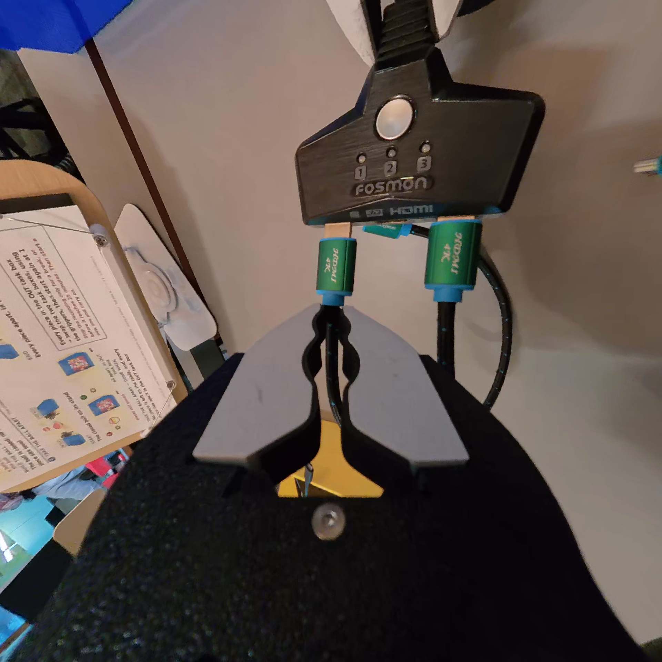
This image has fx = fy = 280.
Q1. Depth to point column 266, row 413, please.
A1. Approximately 73 millimetres.

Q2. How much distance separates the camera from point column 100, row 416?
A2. Approximately 356 millimetres.

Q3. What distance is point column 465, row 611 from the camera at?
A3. Approximately 40 millimetres.

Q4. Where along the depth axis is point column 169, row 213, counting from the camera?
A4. Approximately 374 millimetres.

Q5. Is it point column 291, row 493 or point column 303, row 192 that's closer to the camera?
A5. Point column 303, row 192.

